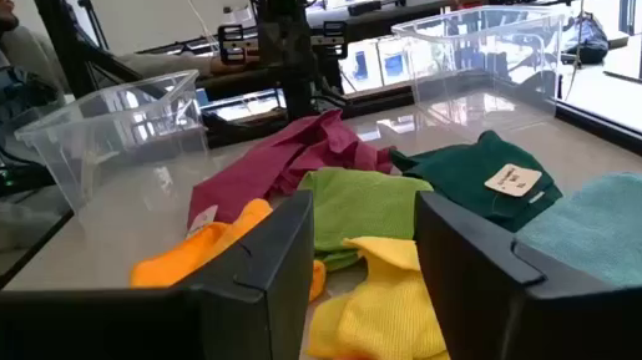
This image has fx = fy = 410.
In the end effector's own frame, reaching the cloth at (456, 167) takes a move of 111 mm right, 109 mm down and 264 mm forward.
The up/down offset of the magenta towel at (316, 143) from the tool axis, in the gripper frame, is 146 mm down.
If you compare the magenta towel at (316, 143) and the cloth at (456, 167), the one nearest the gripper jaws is the cloth.
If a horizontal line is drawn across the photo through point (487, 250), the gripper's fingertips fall above it.
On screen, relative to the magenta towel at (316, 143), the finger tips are lower.
